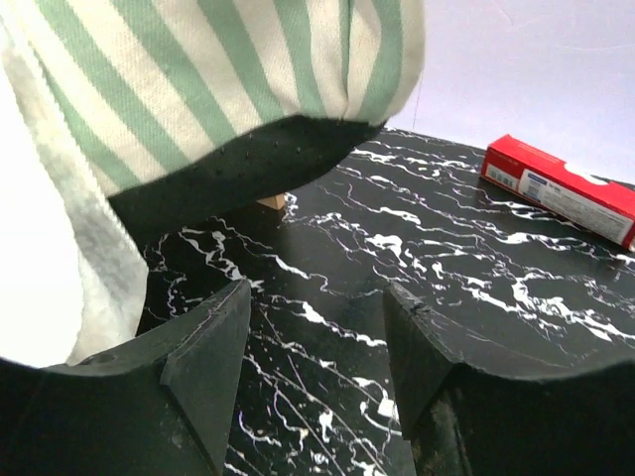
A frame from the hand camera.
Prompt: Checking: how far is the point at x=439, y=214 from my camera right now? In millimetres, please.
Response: 458 mm

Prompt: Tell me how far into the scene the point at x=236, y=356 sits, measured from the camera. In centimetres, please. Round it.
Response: 13 cm

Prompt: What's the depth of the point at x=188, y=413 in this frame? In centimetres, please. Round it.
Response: 8 cm

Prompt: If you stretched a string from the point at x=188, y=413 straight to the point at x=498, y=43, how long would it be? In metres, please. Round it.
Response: 0.63 m

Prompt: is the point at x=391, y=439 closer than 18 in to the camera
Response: yes

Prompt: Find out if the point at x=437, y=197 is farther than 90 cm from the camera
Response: no

